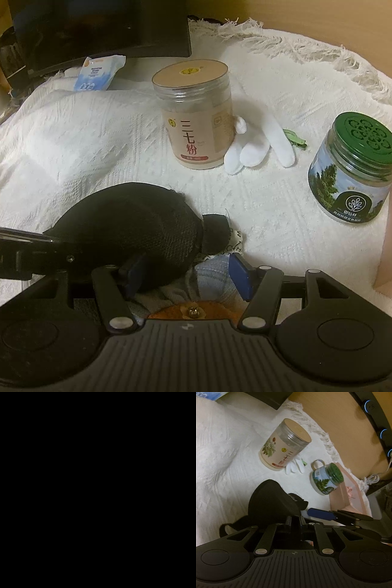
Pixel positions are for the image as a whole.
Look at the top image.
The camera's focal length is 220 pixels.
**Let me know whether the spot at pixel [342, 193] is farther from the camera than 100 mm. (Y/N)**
Y

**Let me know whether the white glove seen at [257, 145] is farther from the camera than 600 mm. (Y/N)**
N

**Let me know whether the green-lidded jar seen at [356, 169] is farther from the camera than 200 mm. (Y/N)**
N

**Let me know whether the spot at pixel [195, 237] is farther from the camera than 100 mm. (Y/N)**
Y

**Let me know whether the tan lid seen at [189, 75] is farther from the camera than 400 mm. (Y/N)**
N

